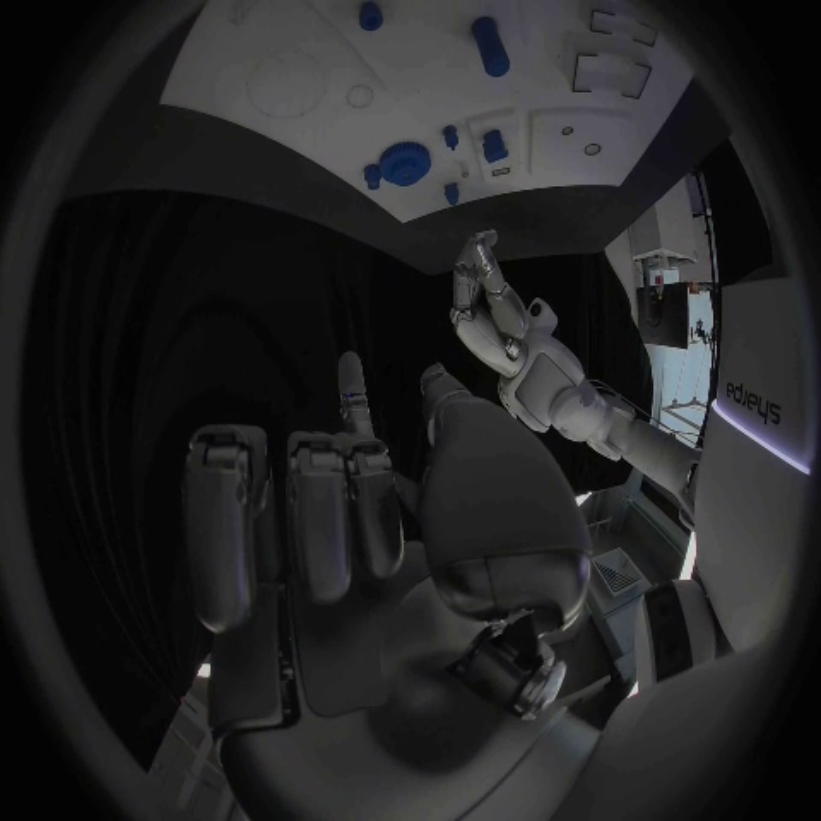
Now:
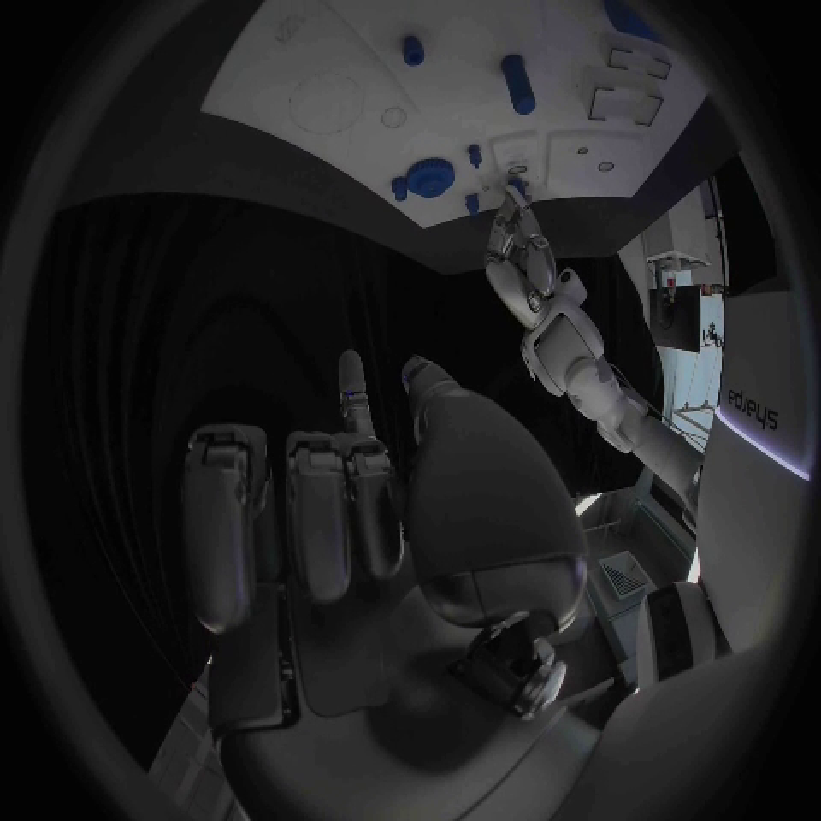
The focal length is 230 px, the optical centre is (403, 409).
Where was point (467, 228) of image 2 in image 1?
[449, 217]
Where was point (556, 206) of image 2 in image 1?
[540, 198]
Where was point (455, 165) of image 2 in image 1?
[430, 148]
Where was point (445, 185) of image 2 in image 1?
[421, 172]
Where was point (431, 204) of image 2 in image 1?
[407, 193]
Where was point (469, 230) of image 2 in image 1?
[452, 219]
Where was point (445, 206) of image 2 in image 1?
[423, 195]
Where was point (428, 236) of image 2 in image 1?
[408, 230]
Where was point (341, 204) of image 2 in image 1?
[313, 196]
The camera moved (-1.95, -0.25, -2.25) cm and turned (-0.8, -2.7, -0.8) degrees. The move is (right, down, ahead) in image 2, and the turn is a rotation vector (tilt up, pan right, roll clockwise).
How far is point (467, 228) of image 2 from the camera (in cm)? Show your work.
In image 1: (449, 217)
Lens distortion: too large to triangulate
Estimated depth ≈ 41.1 cm
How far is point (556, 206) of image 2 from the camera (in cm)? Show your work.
In image 1: (540, 198)
Lens distortion: too large to triangulate
Estimated depth ≈ 29.0 cm
